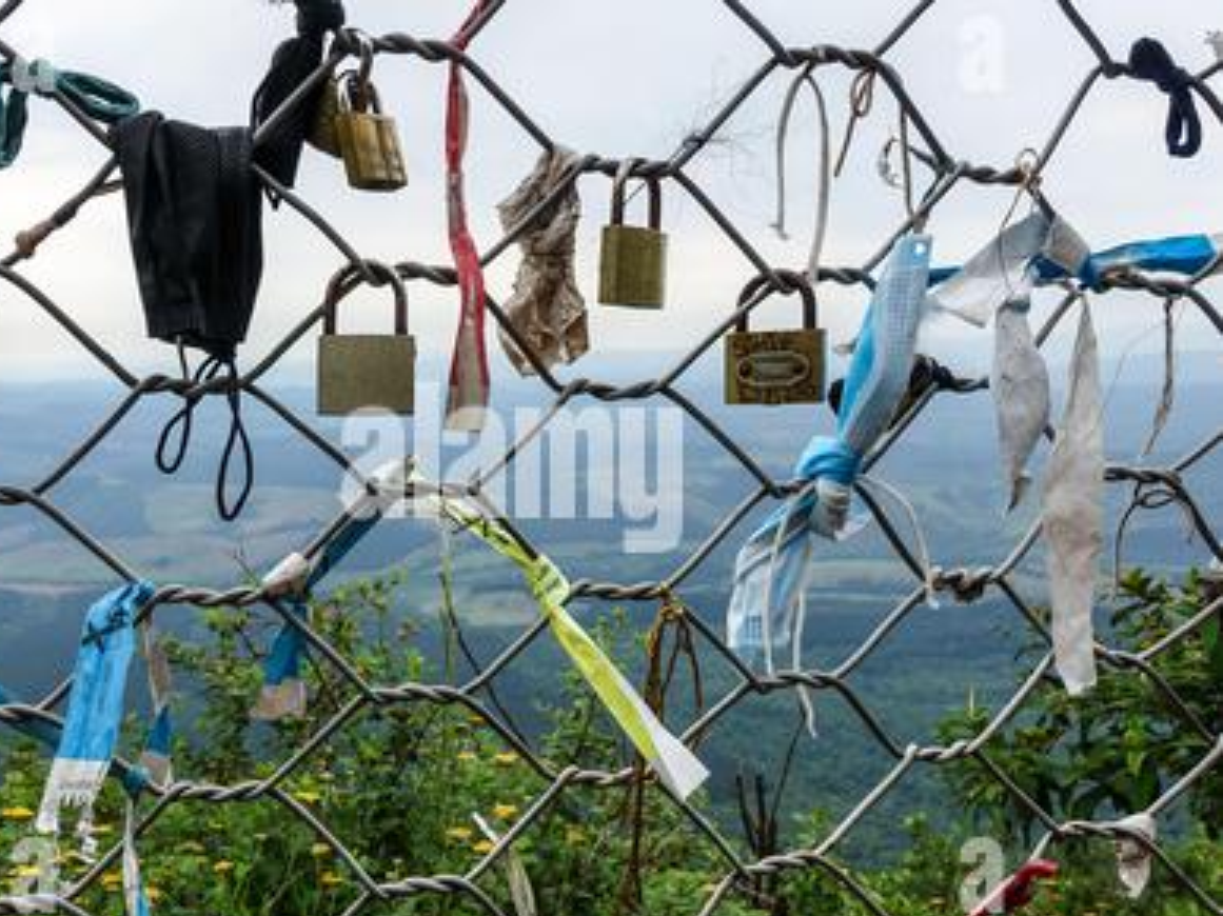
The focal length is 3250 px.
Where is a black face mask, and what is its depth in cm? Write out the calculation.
Position in the image: (194, 257)
Opposite edges: (175, 121), (225, 516)
Span in the image = √((225 - 175)² + (516 - 121)²) = 398 px
Physical span ≈ 15.8 cm
Depth = focal length × physical span / span in the image = 3250 × 15.8 / 398 = 129.0 cm
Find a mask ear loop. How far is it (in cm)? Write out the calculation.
Position in the image: (823, 168)
Opposite edges: (804, 71), (810, 282)
Span in the image = √((810 - 804)² + (282 - 71)²) = 211 px
Physical span ≈ 9.3 cm
Depth = focal length × physical span / span in the image = 3250 × 9.3 / 211 = 143.2 cm
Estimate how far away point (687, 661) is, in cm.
149.6
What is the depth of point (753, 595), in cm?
141.9
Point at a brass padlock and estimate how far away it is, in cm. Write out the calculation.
Position in the image: (365, 355)
Opposite edges: (365, 263), (368, 409)
Span in the image = √((368 - 365)² + (409 - 263)²) = 146 px
Physical span ≈ 5.8 cm
Depth = focal length × physical span / span in the image = 3250 × 5.8 / 146 = 129.1 cm
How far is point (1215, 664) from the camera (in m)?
1.898
